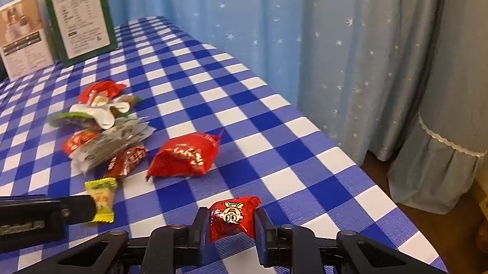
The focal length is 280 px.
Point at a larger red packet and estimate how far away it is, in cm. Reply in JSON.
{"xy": [184, 157], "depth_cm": 21.5}
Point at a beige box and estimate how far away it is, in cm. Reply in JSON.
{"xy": [24, 38], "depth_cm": 45.7}
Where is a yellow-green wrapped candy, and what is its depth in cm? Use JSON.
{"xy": [102, 200], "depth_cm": 20.6}
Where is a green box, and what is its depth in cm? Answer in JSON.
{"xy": [79, 12], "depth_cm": 43.1}
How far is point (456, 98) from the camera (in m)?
0.711
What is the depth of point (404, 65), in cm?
92.5
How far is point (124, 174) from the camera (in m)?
0.227
